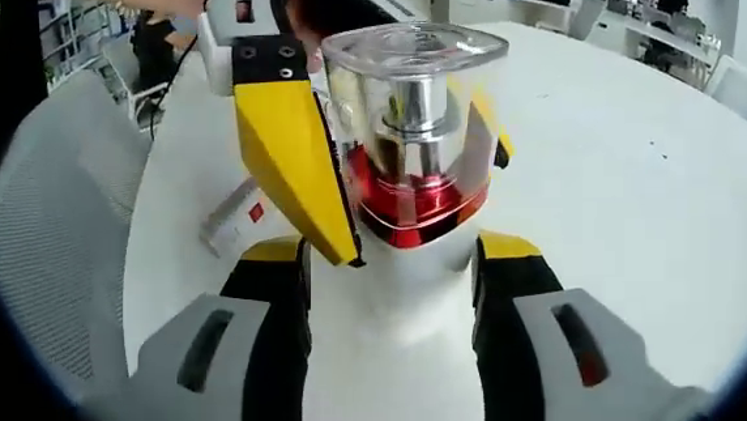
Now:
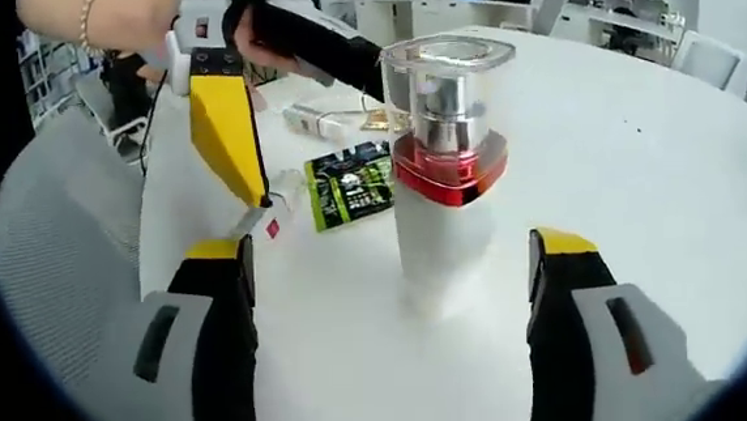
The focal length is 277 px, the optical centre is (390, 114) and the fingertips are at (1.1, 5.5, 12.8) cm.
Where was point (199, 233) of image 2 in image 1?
[198, 208]
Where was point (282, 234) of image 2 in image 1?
[267, 219]
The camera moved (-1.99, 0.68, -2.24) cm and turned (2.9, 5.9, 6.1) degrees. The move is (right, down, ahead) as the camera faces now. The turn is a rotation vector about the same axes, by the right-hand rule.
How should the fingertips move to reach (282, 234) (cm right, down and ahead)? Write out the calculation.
Match in image 1: (267, 219)
Lens distortion: large, but it has little effect on this depth
With the camera's turn undone = (267, 219) rotated by (-2.9, -5.9, -6.1) degrees = (242, 256)
Parallax in x = 242 - 282 = -40 px
Pixels from centre = 242 - 390 = -148 px
Depth = (focal length * move right - pixels from centre * move ahead) / parallax = (277 * (-1.99) - (-148) * (-2.24)) / (-40) = (-551.23 - 331.52) / (-40) = -882.75 / (-40) = 22.1 cm
Right of the camera ~ -9.8 cm
Down from the camera ~ 10.9 cm
Offset = (right, down, depth) - fingertips = (-9.8, 10.9, 22.1) - (1.1, 5.5, 12.8) = (-10.9, 5.4, 9.3) cm
Is that point where the fingertips would close? no
